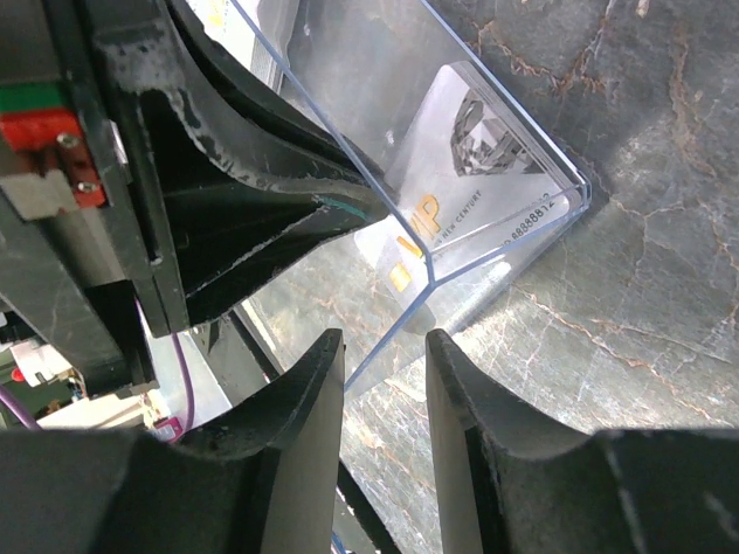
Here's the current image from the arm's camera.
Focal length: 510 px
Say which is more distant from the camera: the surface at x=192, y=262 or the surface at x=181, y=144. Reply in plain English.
The surface at x=192, y=262, it's more distant.
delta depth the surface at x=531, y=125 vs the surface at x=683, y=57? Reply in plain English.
The surface at x=531, y=125 is 3 centimetres farther back.
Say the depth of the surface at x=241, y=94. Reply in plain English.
It's about 12 centimetres away.
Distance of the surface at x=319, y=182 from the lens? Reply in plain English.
I'd say 13 centimetres.
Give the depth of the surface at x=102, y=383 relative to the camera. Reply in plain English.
Roughly 13 centimetres.
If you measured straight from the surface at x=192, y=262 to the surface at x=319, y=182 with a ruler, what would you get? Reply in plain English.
My estimate is 4 centimetres.
